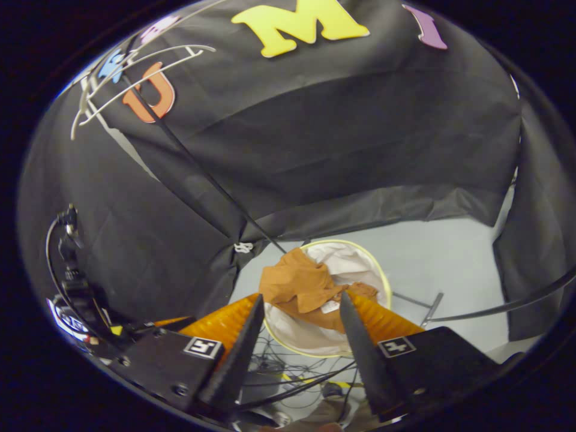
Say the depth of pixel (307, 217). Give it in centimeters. About 103.7 centimeters.
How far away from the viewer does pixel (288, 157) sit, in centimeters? About 67.0 centimeters.
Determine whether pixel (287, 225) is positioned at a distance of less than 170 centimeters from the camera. Yep.
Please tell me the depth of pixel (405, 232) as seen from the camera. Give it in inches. About 30.7 inches.
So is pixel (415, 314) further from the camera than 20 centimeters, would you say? Yep.
